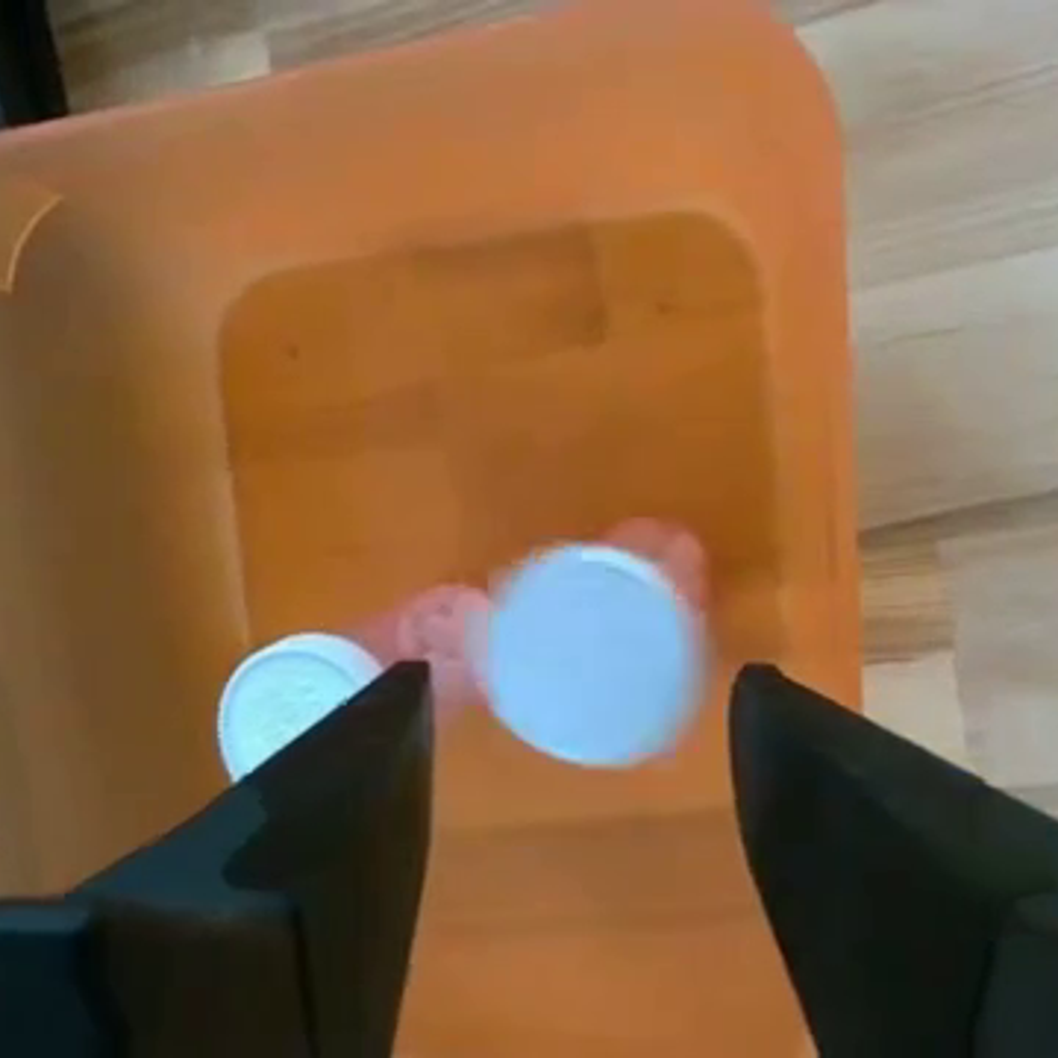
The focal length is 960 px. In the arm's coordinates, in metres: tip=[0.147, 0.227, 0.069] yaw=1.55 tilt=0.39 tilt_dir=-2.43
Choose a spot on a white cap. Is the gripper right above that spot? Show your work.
White cap: pixel (583, 653)
Spot straight below the gripper: (592, 693)
Offset right in the picture: about -0.001 m
Offset up in the picture: about 0.004 m
Picture right, in the arm's axes = (cos(yaw), sin(yaw)) = (cos(1.55), sin(1.55)) = (0.021, 1.000)
Picture up, in the arm's axes = (-sin(yaw), cos(yaw)) = (-1.000, 0.021)
Move = offset right * picture right + offset up * picture up = -0.001 * (0.021, 1.000) + 0.004 * (-1.000, 0.021) = (-0.004, -0.001) m
New position = tip + move = (0.147, 0.227) + (-0.004, -0.001) = (0.143, 0.226) m
Distance to move = sqrt((-0.004)^2 + (-0.001)^2) = 0.004 m
Lined up (within 0.02 m)? 0.004 < 0.02, so yes
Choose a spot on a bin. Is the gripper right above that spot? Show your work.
Bin: pixel (107, 442)
Spot straight below the gripper: (592, 693)
Offset right in the picture: about -0.094 m
Offset up in the picture: about 0.032 m
Picture right, in the arm's axes = (cos(yaw), sin(yaw)) = (cos(1.55), sin(1.55)) = (0.021, 1.000)
Picture up, in the arm's axes = (-sin(yaw), cos(yaw)) = (-1.000, 0.021)
Move = offset right * picture right + offset up * picture up = -0.094 * (0.021, 1.000) + 0.032 * (-1.000, 0.021) = (-0.034, -0.093) m
New position = tip + move = (0.147, 0.227) + (-0.034, -0.093) = (0.113, 0.134) m
Distance to move = sqrt((-0.034)^2 + (-0.093)^2) = 0.099 m
Lined up (within 0.02 m)? 0.099 >= 0.02, so no
